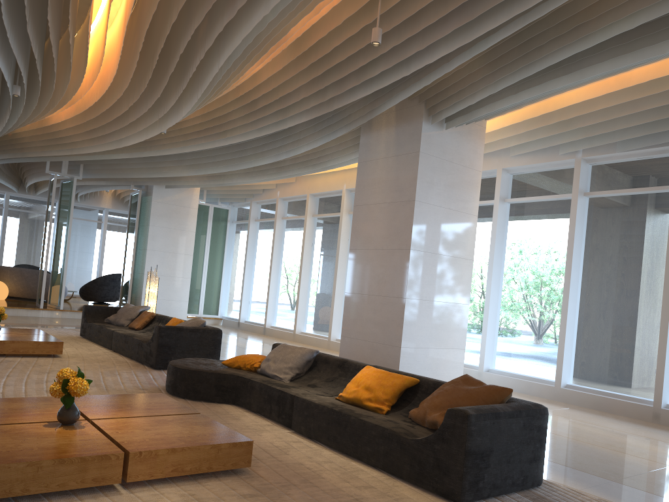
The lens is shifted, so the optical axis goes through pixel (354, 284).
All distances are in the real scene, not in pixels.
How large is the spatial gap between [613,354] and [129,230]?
12.4 metres

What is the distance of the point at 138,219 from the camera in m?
14.9

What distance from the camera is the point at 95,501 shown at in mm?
3050

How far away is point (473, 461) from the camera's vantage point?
353 centimetres

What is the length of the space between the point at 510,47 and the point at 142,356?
588 centimetres

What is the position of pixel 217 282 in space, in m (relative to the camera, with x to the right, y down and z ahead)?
(-3.93, -0.05, 16.59)

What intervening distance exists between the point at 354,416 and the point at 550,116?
5639 mm

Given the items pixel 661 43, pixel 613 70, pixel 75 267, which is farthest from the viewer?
pixel 75 267

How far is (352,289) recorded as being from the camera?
8188 millimetres

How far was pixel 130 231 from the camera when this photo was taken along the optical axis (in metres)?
15.4

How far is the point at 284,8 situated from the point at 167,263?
431 inches

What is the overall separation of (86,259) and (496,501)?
67.5 ft

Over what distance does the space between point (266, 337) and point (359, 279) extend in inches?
256

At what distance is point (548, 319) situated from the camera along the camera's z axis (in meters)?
8.74

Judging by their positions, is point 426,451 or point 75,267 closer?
point 426,451

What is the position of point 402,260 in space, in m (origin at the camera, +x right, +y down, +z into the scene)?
(0.61, -0.31, 7.45)

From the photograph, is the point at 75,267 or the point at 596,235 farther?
the point at 75,267

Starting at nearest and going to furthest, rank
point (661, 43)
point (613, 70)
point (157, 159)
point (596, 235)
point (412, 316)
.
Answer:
point (661, 43) → point (613, 70) → point (412, 316) → point (596, 235) → point (157, 159)

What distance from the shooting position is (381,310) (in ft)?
25.2

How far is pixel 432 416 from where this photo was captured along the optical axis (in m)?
4.15

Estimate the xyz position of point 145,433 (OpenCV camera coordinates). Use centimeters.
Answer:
(-132, 94, 366)

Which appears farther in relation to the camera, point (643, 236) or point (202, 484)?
point (643, 236)

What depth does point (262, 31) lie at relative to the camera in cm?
581
